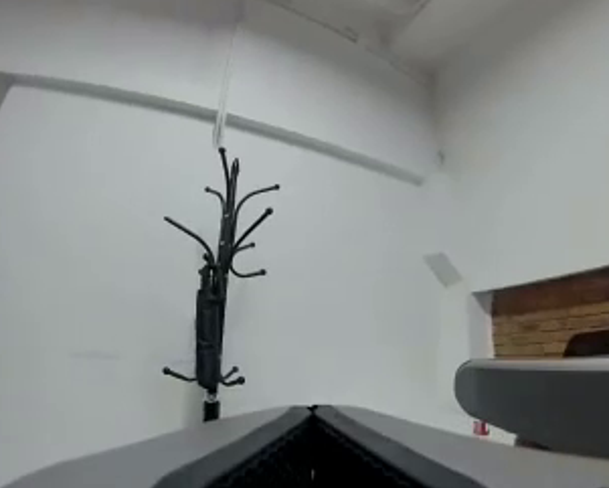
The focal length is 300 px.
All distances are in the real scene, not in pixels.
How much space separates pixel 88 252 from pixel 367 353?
131.8 centimetres

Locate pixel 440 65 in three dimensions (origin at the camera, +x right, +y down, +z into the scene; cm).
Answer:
(110.2, -146.4, 217.0)

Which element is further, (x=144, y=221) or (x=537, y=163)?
(x=537, y=163)

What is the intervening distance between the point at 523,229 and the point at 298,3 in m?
2.097

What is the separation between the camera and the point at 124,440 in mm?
921

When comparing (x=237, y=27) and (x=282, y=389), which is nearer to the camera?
(x=282, y=389)

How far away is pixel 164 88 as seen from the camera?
4.368ft

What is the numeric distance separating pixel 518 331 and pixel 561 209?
27.49 inches

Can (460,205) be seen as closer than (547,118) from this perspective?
No

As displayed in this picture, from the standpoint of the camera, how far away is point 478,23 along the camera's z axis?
5.732ft

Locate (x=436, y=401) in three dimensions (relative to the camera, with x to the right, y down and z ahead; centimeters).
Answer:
(73.6, 88.9, 151.8)

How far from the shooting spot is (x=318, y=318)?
1381 mm

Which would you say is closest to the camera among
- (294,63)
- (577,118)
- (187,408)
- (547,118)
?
(187,408)

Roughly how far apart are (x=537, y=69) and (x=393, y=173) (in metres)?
1.092

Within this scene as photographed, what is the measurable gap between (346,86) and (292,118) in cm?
54.2

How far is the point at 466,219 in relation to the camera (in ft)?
5.675

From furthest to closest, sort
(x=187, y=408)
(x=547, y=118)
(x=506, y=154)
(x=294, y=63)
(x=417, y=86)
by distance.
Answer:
1. (x=417, y=86)
2. (x=294, y=63)
3. (x=506, y=154)
4. (x=547, y=118)
5. (x=187, y=408)

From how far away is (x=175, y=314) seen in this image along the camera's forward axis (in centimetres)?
113.7

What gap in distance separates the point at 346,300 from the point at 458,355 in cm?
73.5

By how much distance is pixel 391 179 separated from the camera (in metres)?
1.843

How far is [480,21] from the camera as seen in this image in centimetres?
172.9

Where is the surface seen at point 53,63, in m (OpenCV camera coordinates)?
(-1.224, -0.880, 1.120)

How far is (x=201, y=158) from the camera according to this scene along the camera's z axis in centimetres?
136.8
